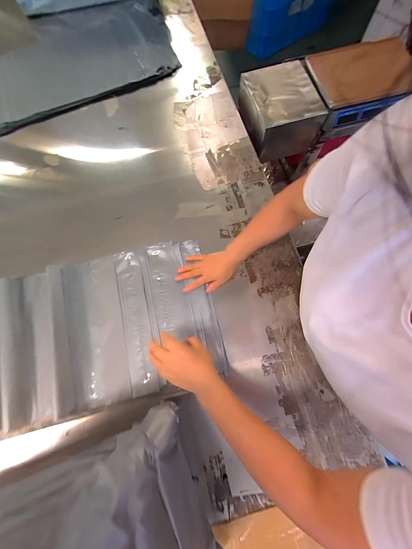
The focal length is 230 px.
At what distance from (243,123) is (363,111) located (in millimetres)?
372

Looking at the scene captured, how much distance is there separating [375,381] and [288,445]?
17.1 cm

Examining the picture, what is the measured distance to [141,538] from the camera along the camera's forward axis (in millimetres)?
230

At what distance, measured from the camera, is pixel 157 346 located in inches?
16.78

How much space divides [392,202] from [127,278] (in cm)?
55.7

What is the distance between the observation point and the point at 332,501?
0.902ft

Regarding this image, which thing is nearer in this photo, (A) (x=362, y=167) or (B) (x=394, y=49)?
(A) (x=362, y=167)

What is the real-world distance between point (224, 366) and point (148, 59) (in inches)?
39.65

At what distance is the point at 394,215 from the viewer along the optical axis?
0.22 m

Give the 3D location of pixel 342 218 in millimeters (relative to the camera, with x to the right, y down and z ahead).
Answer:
(172, -71, 288)

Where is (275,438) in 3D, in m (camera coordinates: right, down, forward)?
(0.103, 0.245, 0.340)

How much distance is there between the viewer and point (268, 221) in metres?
0.47

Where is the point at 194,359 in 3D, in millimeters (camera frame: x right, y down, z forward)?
(-20, 146, 395)

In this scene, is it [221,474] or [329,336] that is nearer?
[329,336]

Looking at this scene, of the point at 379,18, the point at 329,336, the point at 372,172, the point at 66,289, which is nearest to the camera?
the point at 372,172

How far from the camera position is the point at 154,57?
78.3 cm

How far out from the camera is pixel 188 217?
0.68 m

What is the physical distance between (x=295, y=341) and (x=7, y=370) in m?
0.71

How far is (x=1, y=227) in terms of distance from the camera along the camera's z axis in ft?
2.41

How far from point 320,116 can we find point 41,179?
0.89 metres

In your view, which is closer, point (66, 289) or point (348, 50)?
point (66, 289)

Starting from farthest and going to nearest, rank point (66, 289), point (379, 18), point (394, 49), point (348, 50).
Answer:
point (379, 18), point (394, 49), point (348, 50), point (66, 289)

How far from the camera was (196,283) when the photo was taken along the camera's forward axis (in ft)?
1.96
